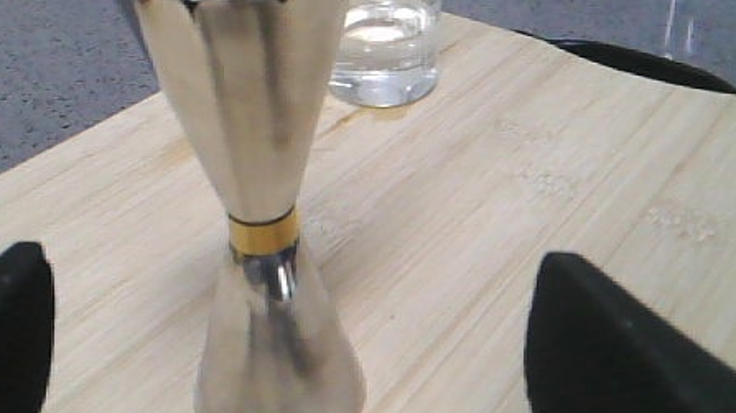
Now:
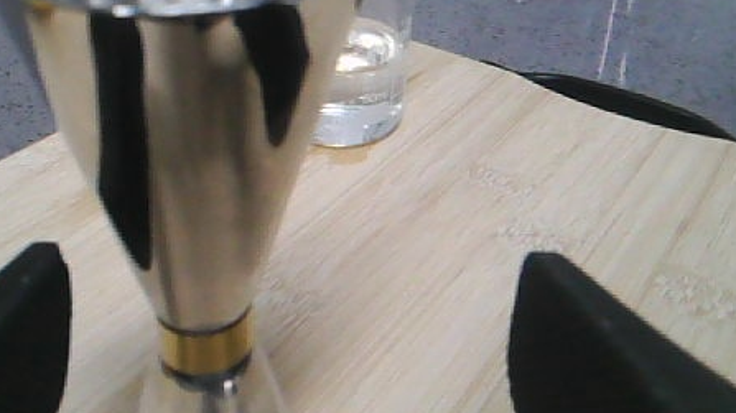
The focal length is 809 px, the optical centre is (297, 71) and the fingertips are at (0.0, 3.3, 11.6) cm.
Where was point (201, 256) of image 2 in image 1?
[255, 169]
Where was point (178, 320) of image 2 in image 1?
[242, 214]
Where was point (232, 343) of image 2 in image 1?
[281, 233]
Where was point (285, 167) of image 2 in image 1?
[309, 103]
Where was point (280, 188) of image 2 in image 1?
[307, 120]
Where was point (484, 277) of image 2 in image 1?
[500, 208]
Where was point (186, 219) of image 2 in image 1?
[243, 143]
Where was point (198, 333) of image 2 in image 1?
[256, 224]
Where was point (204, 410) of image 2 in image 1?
[263, 282]
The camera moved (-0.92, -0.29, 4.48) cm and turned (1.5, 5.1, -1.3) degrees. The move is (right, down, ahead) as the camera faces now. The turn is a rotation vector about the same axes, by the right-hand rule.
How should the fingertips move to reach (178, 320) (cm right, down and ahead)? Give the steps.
Match in image 1: (242, 214)
Lens distortion: small
Corrected for the turn = (242, 214) rotated by (-1.5, -5.1, 1.3) degrees = (165, 235)
Disparity in y = 235 − 320 = -85 px
Pixels from centre = 235 − 71 = 164 px
Depth = (focal length × move down − pixels from centre × move ahead) ÷ disparity = (809 × (-0.29) − 164 × 4.48) ÷ (-85) = (-234.61 − 734.72) ÷ (-85) = -969.33 ÷ (-85) = 11.4 cm
Right of the camera = (x − centre x) × depth ÷ focal length = (178 − 297) × 11.4 ÷ 809 = -1.7 cm
Down from the camera = (y − centre y) × depth ÷ focal length = (320 − 71) × 11.4 ÷ 809 = 3.5 cm
Offset = (right, down, depth) − fingertips = (-1.7, 3.5, 11.4) − (0.0, 3.3, 11.6) = (-1.7, 0.2, -0.2) cm
Between the fingers? yes
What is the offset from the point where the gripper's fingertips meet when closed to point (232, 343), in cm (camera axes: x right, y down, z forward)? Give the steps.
Match in image 1: (281, 233)
Lens distortion: small
Corrected for the turn = (281, 233) rotated by (-1.5, -5.1, 1.3) degrees = (204, 255)
Disparity in y = 255 − 343 = -88 px
Pixels from centre = 255 − 71 = 184 px
Depth = (focal length × move down − pixels from centre × move ahead) ÷ disparity = (809 × (-0.29) − 184 × 4.48) ÷ (-88) = (-234.61 − 824.32) ÷ (-88) = -1058.93 ÷ (-88) = 12.0 cm
Right of the camera = (x − centre x) × depth ÷ focal length = (232 − 297) × 12.0 ÷ 809 = -1.0 cm
Down from the camera = (y − centre y) × depth ÷ focal length = (343 − 71) × 12.0 ÷ 809 = 4.0 cm
Offset = (right, down, depth) − fingertips = (-1.0, 4.0, 12.0) − (0.0, 3.3, 11.6) = (-1.0, 0.7, 0.4) cm
Between the fingers? yes
